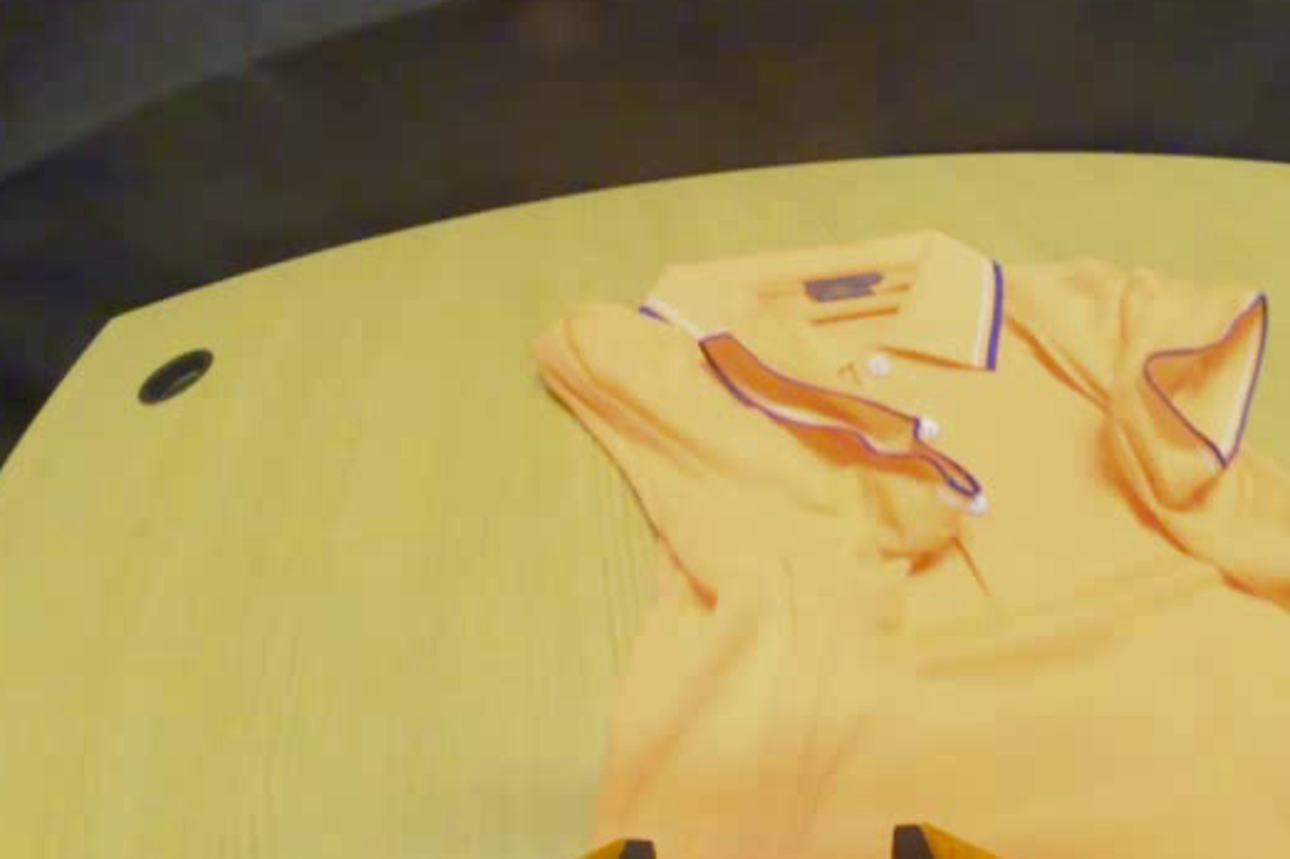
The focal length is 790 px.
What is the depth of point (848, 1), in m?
0.463
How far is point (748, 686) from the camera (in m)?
0.220
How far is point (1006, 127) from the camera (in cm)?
55.7
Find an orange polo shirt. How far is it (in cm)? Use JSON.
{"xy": [1026, 630], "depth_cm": 23.2}
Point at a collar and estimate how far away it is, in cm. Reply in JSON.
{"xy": [773, 295], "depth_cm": 40.0}
